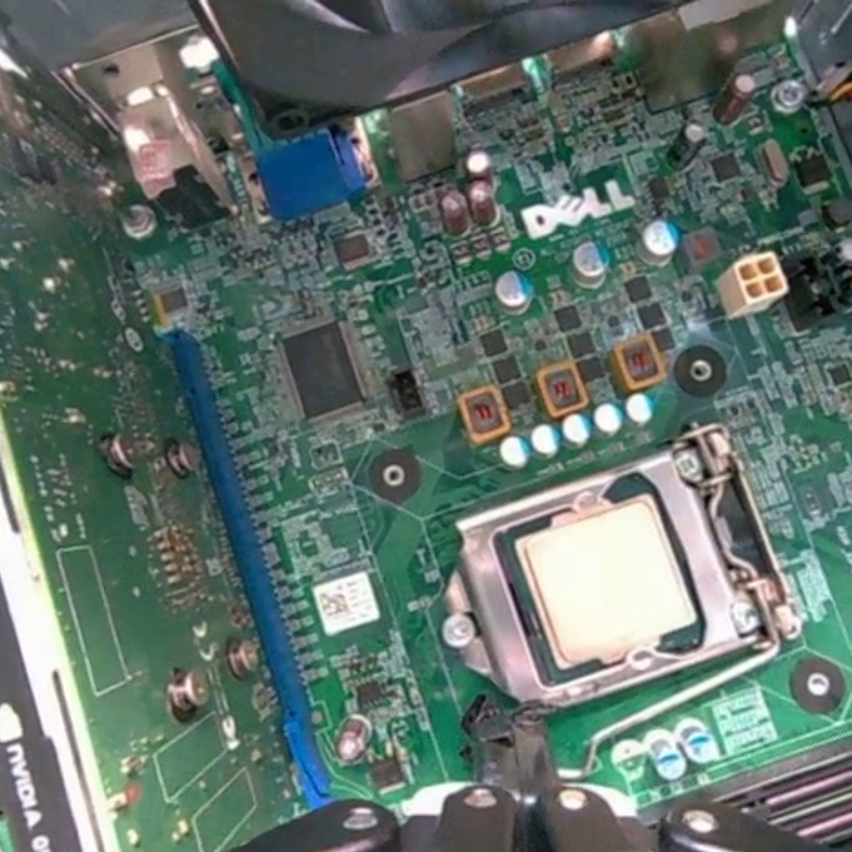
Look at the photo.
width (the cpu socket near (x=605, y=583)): 46 millimetres
